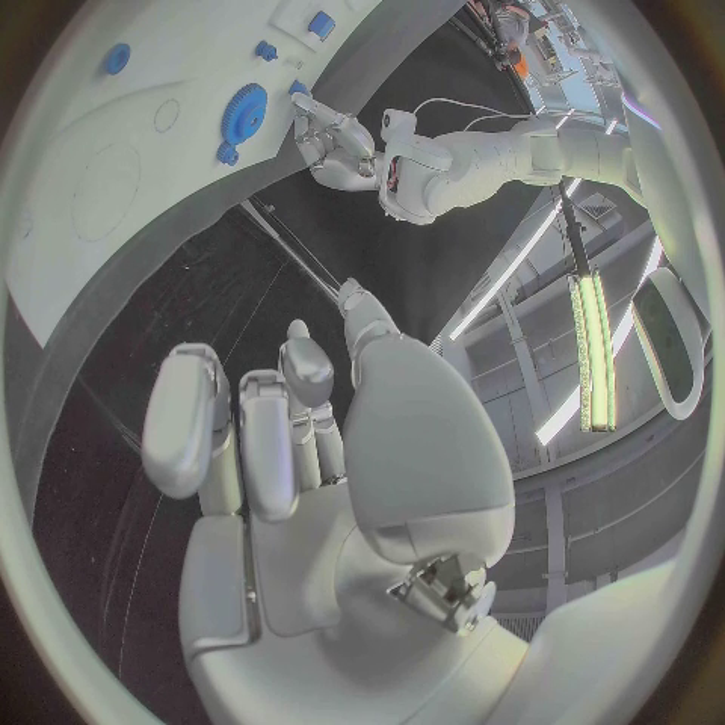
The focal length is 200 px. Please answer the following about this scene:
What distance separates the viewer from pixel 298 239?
1021mm

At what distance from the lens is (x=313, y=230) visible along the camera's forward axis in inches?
39.83

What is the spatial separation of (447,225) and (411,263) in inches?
11.90

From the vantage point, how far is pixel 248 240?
2.435 ft

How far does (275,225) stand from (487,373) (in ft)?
9.073

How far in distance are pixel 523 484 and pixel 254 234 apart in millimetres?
2464

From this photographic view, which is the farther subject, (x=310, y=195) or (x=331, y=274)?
(x=331, y=274)

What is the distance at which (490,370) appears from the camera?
2.419 meters

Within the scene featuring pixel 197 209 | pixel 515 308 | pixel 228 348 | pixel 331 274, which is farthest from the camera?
pixel 515 308

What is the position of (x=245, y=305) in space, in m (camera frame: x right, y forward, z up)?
(-0.444, 0.739, 0.182)

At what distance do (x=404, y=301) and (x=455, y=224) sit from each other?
0.531 meters

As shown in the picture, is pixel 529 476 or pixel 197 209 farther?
pixel 529 476

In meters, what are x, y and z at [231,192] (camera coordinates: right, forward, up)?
(-0.196, 0.244, 0.215)

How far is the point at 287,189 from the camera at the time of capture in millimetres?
880

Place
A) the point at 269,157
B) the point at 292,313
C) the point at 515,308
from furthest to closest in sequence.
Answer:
the point at 515,308, the point at 292,313, the point at 269,157

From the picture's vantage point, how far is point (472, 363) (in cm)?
257.8

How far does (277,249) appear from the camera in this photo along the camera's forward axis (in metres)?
0.831

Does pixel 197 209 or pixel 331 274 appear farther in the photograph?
pixel 331 274

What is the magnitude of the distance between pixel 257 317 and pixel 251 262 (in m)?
0.197

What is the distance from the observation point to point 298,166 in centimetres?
43.1

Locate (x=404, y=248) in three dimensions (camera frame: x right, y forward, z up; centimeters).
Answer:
(29.1, 113.5, 54.8)

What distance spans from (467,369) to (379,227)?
2246 millimetres

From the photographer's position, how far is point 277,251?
831mm
